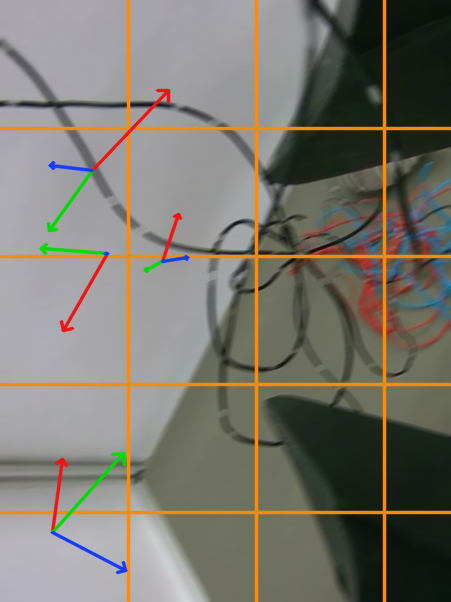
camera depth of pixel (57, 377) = 19.5 inches
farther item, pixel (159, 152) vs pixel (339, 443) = pixel (159, 152)
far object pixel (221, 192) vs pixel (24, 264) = pixel (221, 192)
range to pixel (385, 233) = 16.3 inches
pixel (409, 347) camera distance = 14.2 inches
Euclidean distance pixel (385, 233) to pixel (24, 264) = 16.4 inches
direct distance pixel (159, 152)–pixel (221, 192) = 4.2 inches
